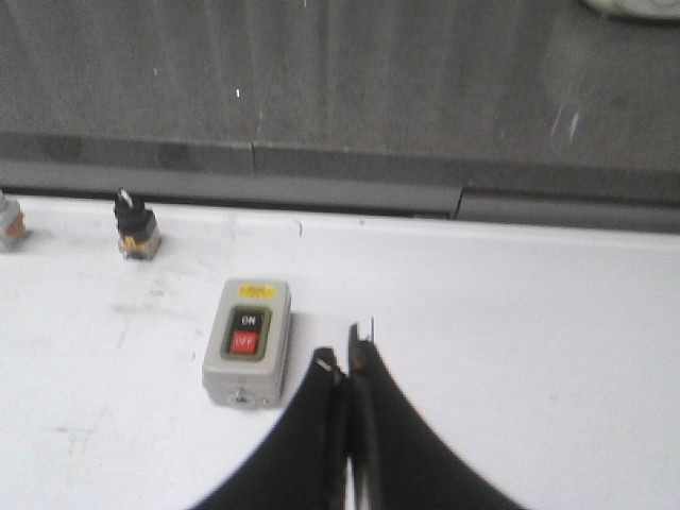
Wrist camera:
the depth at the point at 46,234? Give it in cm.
55.1cm

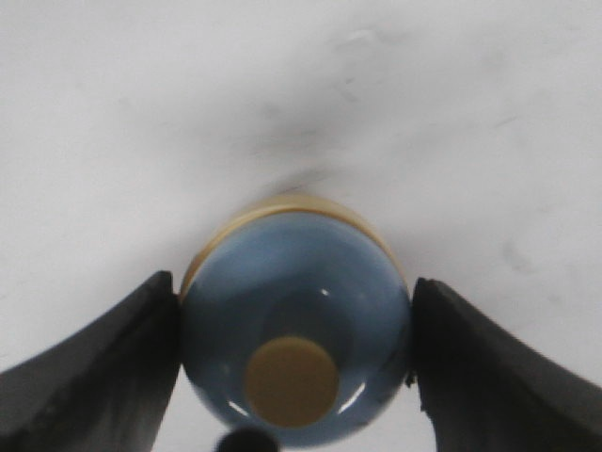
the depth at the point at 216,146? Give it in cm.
18.2cm

